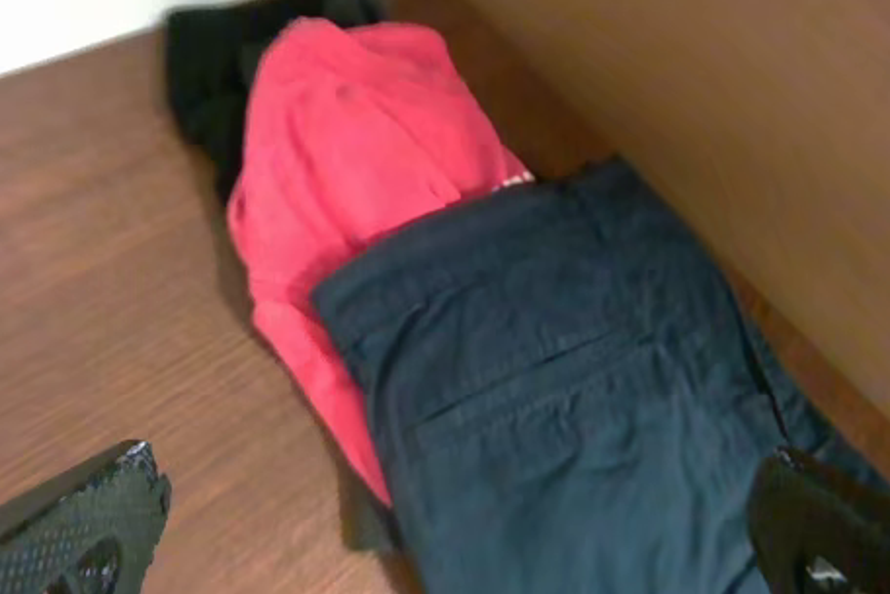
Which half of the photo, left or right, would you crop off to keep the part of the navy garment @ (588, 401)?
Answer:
left
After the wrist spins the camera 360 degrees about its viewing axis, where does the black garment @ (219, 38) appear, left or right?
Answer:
left
